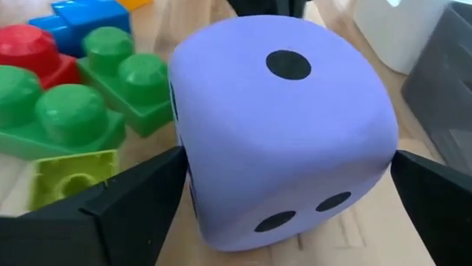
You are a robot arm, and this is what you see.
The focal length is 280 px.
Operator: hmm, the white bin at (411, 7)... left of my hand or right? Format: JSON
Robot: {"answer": "right"}
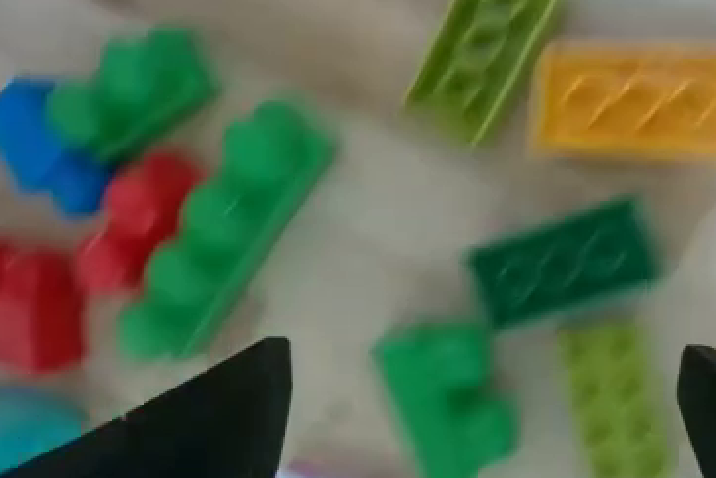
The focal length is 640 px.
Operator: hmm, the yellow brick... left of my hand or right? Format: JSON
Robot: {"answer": "right"}
